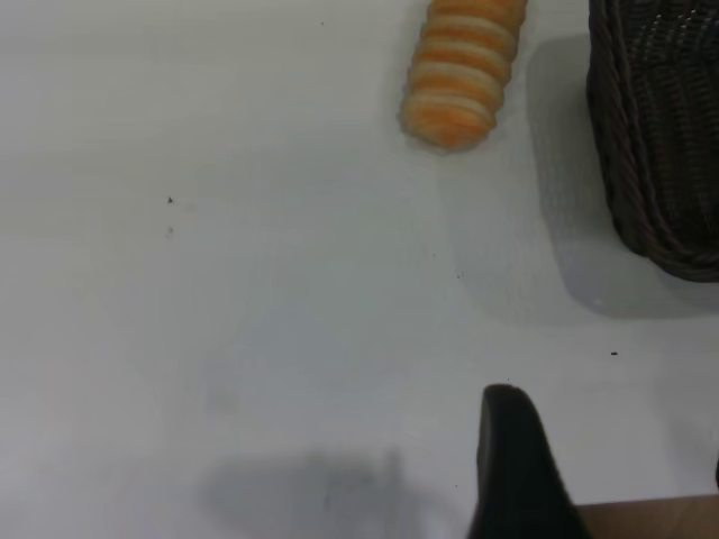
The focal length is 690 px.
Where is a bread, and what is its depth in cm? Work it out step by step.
Location: (461, 67)
Opposite edges: (412, 55), (507, 80)
Span in pixels = sqrt((507 - 412)**2 + (80 - 55)**2) = 98 px
Real span ~ 6.4 cm
Distance = focal length * real span / span in pixels = 690 * 6.4 / 98 = 45.1 cm
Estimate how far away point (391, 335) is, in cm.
43.1
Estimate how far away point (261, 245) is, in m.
0.443
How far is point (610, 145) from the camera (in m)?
0.428
